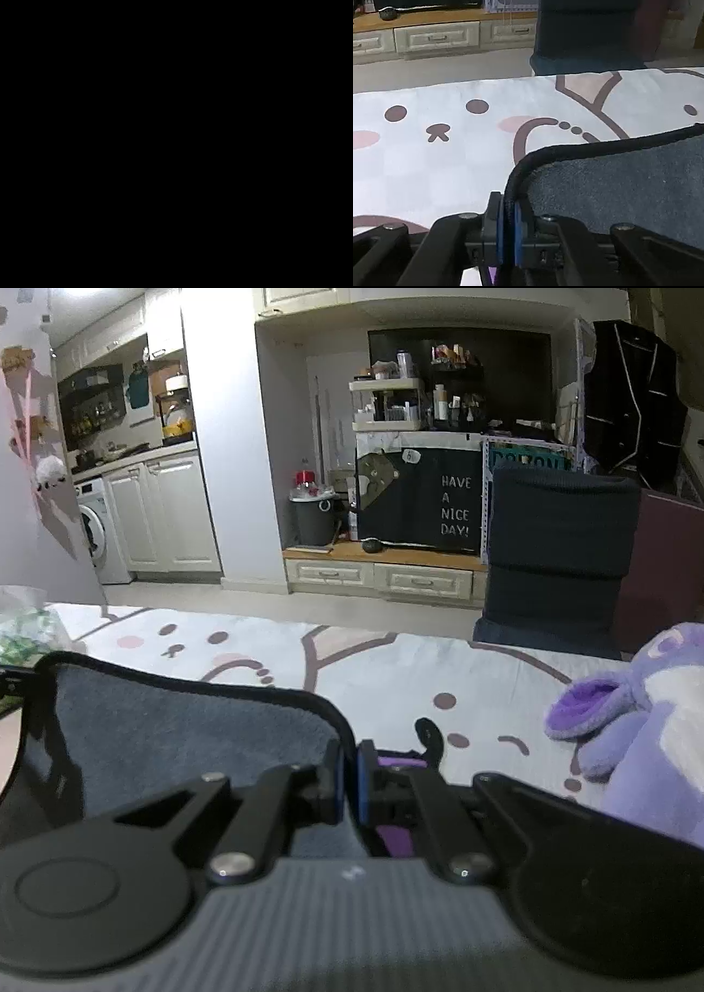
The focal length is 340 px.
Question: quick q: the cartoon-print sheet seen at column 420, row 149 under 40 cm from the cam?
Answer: Yep

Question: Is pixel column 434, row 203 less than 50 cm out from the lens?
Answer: Yep

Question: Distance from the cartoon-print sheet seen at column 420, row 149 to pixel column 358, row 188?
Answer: Approx. 6.8 cm

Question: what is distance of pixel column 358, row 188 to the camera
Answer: Approx. 26.3 cm

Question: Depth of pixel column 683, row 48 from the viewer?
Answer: Approx. 228.3 cm

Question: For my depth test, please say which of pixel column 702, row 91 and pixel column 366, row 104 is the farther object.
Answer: Pixel column 702, row 91

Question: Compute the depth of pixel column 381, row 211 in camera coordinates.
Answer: Approx. 25.0 cm

